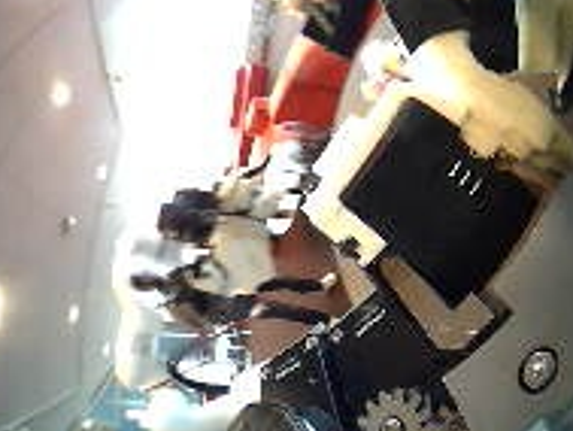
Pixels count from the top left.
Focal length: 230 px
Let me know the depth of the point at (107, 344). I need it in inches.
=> 109.0
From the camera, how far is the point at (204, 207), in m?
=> 0.288
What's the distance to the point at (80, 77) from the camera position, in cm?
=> 175.1
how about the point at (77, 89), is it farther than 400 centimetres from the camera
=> No
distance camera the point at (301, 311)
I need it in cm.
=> 175.7
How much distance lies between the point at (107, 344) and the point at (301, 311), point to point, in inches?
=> 133.9
